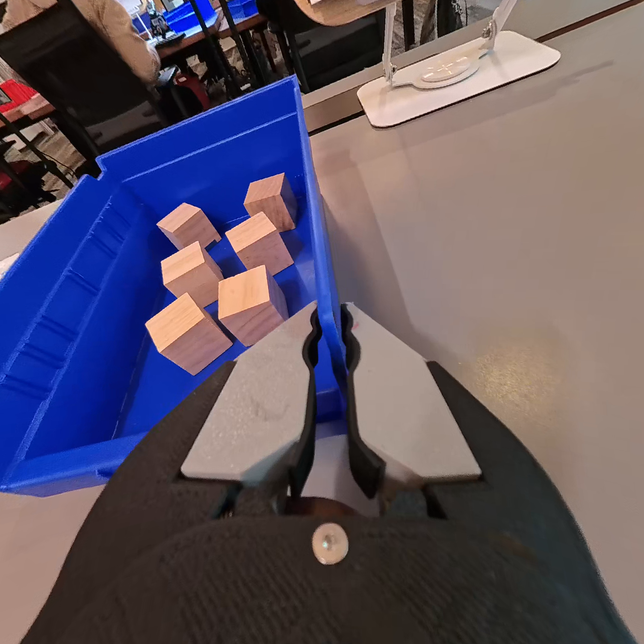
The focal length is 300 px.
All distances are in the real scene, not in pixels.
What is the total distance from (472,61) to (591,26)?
14.2cm

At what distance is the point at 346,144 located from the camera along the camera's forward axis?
396mm

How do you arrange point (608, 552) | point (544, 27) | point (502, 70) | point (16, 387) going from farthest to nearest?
1. point (544, 27)
2. point (502, 70)
3. point (16, 387)
4. point (608, 552)

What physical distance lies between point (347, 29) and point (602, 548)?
6.835 ft

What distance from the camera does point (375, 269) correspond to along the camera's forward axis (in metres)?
0.252

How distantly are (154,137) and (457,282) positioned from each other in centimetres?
31.1

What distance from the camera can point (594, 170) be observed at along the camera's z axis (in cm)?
23.8

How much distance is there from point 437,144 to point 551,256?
196 millimetres

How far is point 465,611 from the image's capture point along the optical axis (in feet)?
0.133

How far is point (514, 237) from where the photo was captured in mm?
225

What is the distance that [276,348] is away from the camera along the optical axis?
10.1cm

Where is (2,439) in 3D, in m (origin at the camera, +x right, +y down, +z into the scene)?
(-0.179, 0.066, 0.175)

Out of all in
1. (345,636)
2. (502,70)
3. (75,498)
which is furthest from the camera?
(502,70)

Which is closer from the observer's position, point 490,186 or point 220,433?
point 220,433

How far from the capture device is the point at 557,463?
0.453 feet

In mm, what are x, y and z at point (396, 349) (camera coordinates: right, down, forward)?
(25, 9, 99)

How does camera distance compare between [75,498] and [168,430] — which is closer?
[168,430]

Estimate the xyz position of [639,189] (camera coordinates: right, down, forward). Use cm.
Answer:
(23.0, -9.6, 21.3)

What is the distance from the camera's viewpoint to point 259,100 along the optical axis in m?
0.287

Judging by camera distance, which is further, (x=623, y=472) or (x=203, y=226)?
(x=203, y=226)

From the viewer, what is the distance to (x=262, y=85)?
2.175 meters

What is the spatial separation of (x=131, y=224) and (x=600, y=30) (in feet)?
1.933

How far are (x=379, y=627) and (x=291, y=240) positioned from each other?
0.298m
